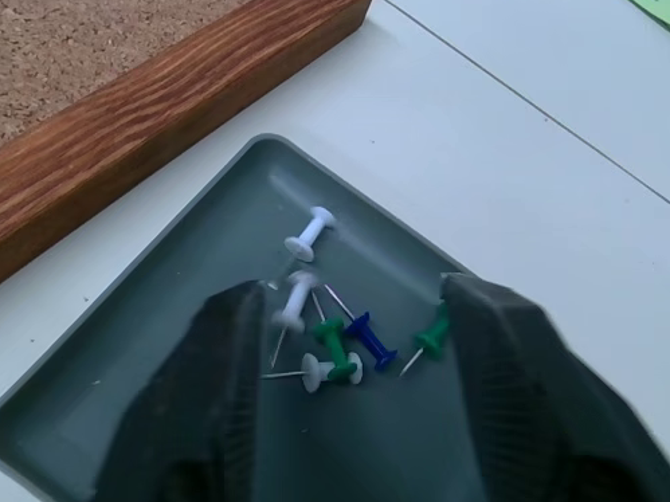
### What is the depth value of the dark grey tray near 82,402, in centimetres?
~10.4 cm

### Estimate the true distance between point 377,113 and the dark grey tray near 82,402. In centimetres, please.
~11.2 cm

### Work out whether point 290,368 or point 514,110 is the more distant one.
point 514,110

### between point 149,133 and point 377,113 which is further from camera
point 377,113

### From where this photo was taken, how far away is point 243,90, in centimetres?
~14.0 cm

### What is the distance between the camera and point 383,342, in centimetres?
~13.1 cm

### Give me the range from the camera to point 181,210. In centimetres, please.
~12.1 cm

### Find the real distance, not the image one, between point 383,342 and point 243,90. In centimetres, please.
~7.5 cm

